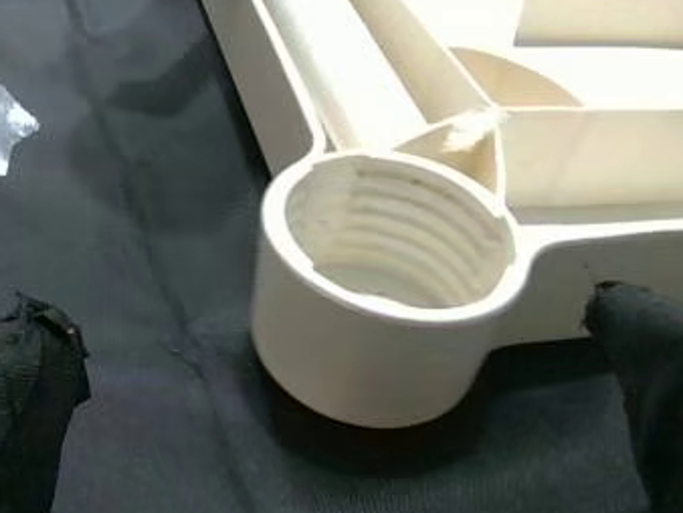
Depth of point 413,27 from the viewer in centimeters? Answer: Approximately 24.4 centimetres
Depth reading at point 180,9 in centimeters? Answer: Approximately 32.3 centimetres
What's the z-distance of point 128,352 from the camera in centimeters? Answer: Approximately 17.7 centimetres
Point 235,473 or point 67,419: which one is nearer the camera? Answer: Point 67,419
